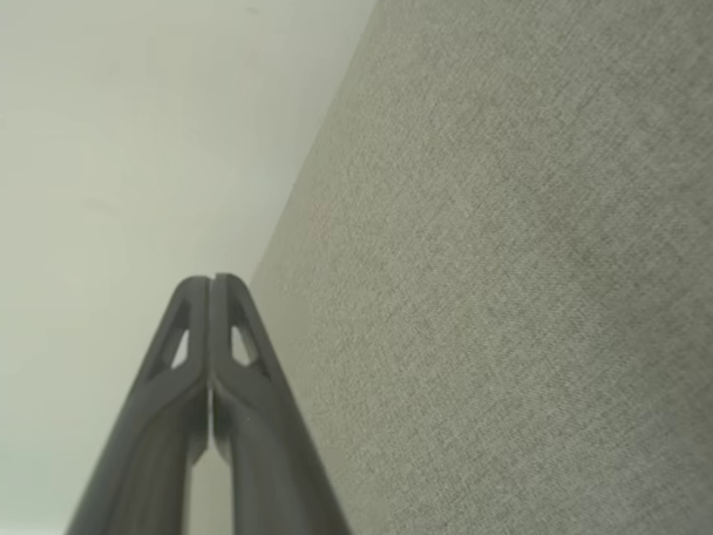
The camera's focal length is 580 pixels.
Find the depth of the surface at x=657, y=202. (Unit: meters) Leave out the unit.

0.166

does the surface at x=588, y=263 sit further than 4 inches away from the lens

yes

